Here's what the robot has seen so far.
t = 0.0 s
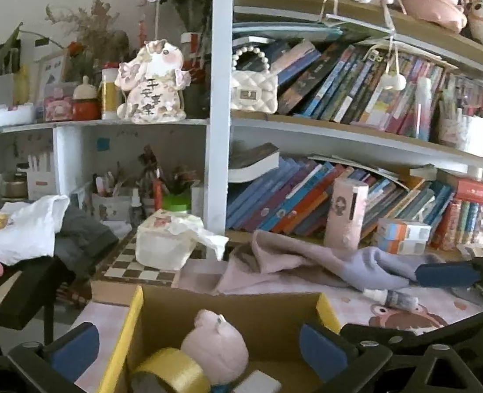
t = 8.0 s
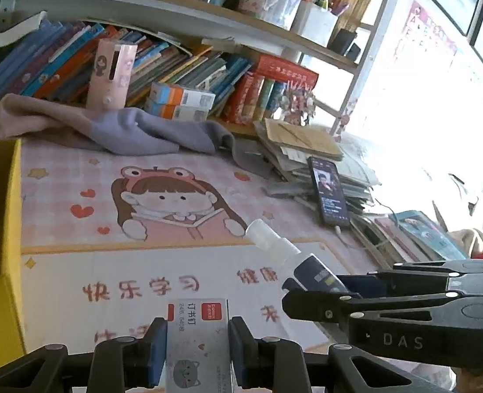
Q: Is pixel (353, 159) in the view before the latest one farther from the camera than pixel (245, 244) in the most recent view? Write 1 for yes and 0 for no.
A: 1
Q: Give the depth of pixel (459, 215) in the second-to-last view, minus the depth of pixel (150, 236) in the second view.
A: 43.6 cm
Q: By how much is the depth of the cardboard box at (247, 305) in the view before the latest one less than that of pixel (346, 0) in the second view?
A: 37.5 cm
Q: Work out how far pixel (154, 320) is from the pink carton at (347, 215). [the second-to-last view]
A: Approximately 49.4 cm
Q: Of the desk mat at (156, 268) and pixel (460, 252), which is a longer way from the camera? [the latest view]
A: Pixel (460, 252)
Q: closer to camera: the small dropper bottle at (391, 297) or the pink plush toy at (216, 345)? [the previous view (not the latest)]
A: The pink plush toy
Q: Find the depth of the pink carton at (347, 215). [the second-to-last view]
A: Approximately 71.6 cm
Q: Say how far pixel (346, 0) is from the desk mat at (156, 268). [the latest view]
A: Approximately 85.9 cm
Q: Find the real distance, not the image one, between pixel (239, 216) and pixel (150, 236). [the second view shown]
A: Approximately 17.8 cm
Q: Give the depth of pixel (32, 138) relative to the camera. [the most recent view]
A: Approximately 54.4 cm
